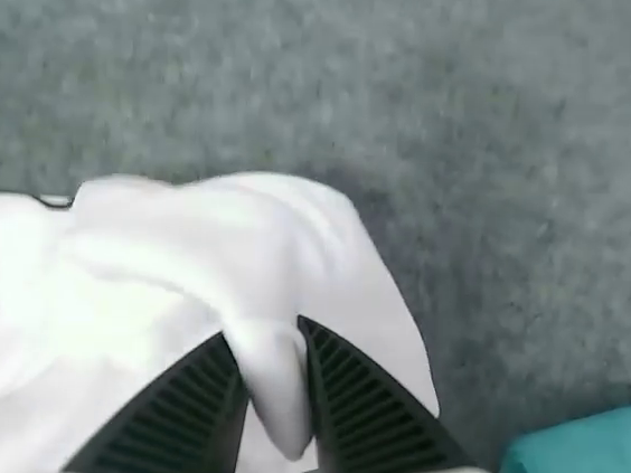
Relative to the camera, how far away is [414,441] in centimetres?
8.7

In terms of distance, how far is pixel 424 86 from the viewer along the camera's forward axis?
0.223 m

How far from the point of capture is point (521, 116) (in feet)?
0.741

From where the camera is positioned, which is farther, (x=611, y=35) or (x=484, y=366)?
(x=611, y=35)

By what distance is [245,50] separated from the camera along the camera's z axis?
21.6 centimetres

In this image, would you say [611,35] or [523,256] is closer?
[523,256]

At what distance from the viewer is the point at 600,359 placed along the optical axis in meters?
0.201

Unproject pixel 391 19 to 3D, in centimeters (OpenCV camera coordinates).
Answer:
(3.4, -9.8, 23.0)

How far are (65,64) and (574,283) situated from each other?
22.5 centimetres

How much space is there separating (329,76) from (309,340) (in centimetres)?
13.5

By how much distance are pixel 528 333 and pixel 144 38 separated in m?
0.197

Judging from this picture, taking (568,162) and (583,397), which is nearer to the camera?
(583,397)

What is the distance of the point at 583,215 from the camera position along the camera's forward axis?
21.7 cm

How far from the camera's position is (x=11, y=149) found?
19.2cm

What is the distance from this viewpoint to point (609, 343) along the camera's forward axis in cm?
20.3

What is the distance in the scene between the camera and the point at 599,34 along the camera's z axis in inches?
9.60

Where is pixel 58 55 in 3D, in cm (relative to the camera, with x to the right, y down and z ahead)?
(-10.3, -7.3, 20.5)

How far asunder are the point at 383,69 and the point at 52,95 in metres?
0.136

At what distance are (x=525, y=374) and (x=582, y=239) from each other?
0.064 meters

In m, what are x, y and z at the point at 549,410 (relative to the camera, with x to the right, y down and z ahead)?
(0.090, 0.067, 0.193)
